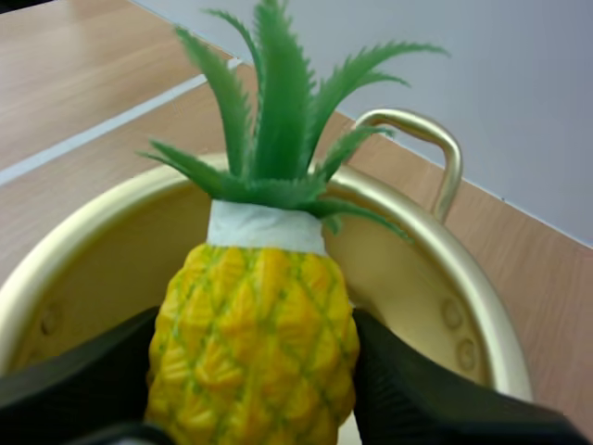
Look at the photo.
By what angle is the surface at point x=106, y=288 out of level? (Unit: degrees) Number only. 84
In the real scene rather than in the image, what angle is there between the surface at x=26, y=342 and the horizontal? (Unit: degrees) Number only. 88
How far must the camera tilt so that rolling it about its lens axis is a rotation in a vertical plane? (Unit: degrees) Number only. 51
